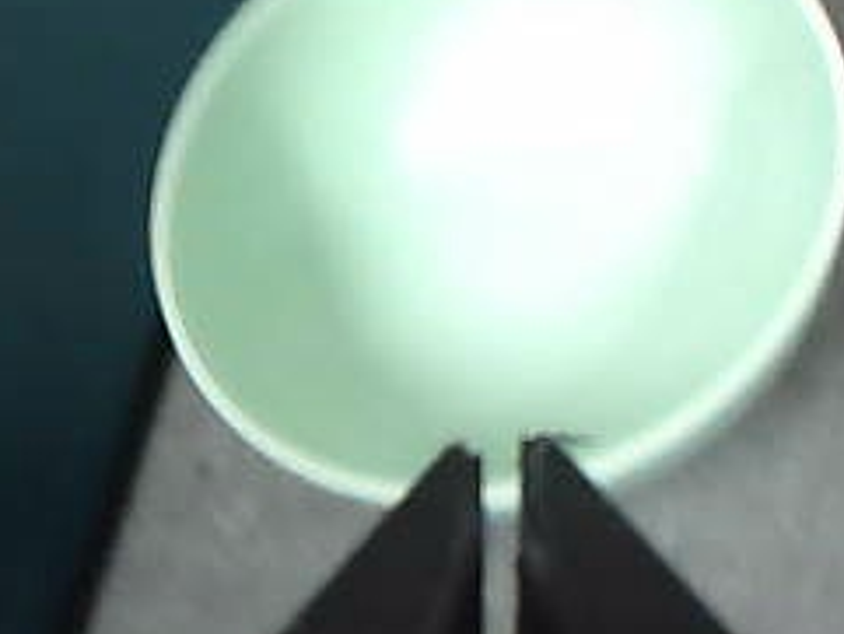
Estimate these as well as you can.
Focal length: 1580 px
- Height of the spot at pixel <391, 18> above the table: 1.0 inches.
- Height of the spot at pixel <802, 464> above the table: 0.0 inches.
